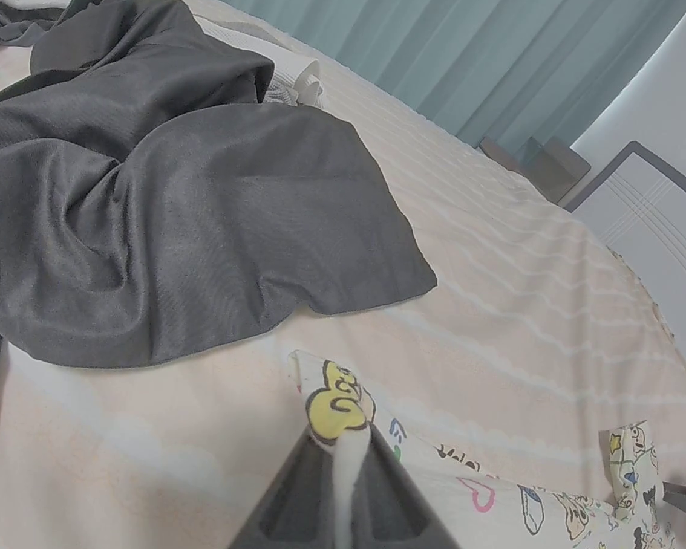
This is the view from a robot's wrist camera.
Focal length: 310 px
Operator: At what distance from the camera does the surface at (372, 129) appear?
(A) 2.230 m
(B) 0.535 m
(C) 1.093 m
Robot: (B) 0.535 m
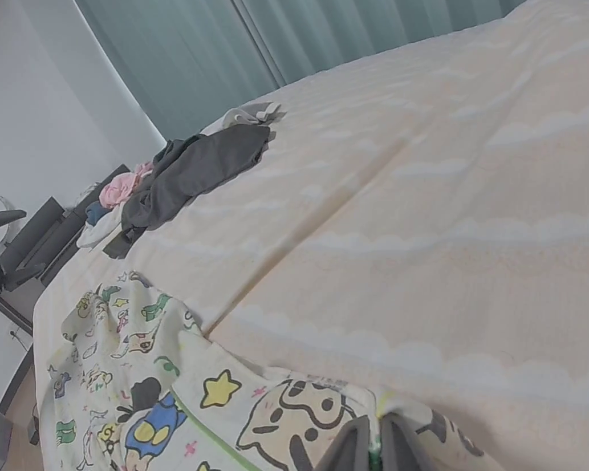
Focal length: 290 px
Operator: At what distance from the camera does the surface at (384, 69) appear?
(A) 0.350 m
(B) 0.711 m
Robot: (B) 0.711 m
